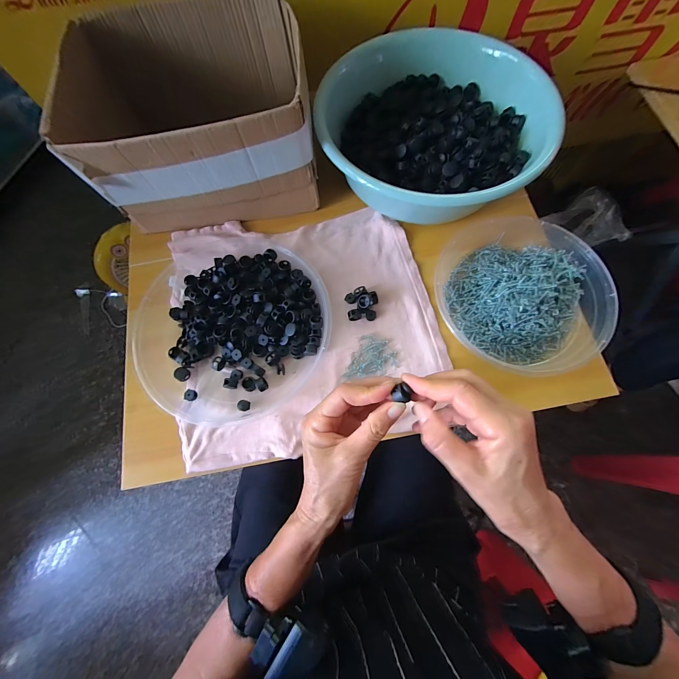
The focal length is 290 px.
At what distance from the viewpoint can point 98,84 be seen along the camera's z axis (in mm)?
390

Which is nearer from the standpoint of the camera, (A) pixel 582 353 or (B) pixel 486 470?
(B) pixel 486 470

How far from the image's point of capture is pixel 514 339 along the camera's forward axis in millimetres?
353

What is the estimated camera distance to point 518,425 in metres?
0.200

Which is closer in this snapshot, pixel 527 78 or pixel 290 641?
pixel 290 641

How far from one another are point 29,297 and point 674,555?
6.276 feet

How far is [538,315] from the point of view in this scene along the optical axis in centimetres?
34.9

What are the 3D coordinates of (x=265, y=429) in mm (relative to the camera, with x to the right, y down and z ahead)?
(-87, 105, 344)

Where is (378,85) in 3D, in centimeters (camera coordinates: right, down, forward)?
(5.7, -37.6, 43.6)

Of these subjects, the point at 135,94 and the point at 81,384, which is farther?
the point at 81,384

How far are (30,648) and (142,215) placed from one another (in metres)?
1.059

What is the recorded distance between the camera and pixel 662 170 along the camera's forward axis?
0.789 meters

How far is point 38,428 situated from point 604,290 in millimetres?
1301

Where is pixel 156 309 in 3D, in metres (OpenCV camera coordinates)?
(-0.231, -0.038, 0.372)

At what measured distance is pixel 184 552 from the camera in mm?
764

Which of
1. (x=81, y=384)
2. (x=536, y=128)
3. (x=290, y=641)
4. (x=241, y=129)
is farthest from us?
(x=81, y=384)

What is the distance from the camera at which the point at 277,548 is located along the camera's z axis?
0.254 meters

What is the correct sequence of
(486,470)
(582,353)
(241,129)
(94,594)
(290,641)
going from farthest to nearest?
(94,594), (582,353), (241,129), (290,641), (486,470)

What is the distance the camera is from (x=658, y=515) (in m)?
0.705

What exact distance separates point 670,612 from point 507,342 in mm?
912

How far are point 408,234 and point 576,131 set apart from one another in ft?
2.134

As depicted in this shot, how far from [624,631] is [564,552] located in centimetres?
6.9

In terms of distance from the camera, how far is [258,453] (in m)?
0.338
